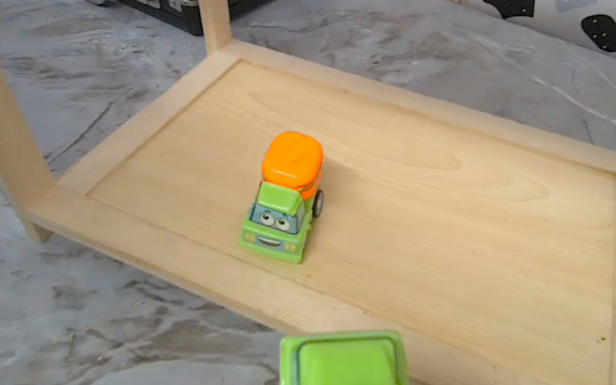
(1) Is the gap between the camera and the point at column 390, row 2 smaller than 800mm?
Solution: yes
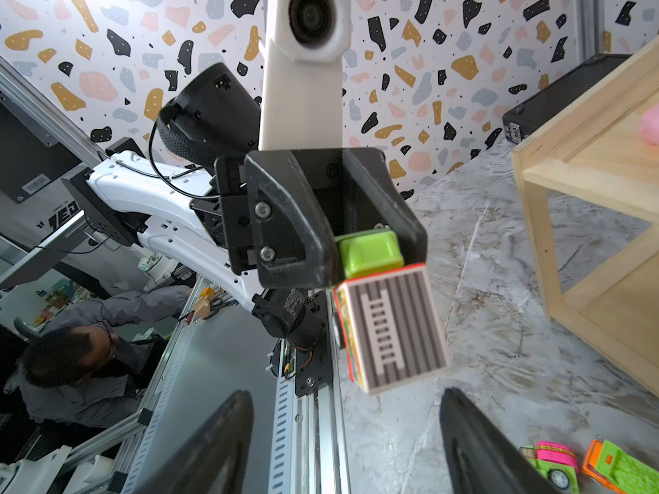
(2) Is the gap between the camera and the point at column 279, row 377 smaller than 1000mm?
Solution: yes
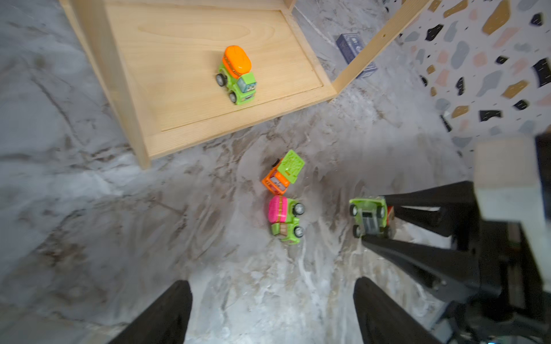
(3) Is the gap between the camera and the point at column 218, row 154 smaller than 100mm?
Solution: no
